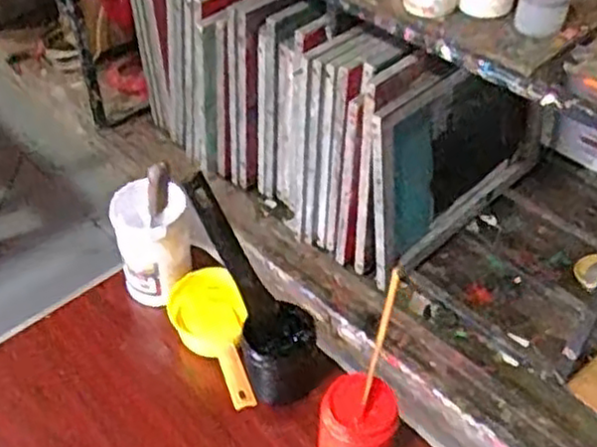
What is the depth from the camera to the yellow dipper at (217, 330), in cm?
86.8
